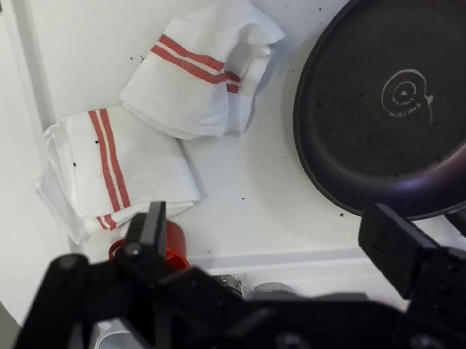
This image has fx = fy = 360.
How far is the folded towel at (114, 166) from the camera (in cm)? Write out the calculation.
Physical span: about 19.0 cm
Edge pixels: (38, 191), (180, 146)
Span in the image = sqrt((180 - 38)^2 + (191 - 146)^2) = 149 px
Depth = focal length * physical span / span in the image = 360 * 19.0 / 149 = 45.9 cm
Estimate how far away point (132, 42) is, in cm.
43.3
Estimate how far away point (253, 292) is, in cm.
58.0
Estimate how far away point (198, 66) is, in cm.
40.0
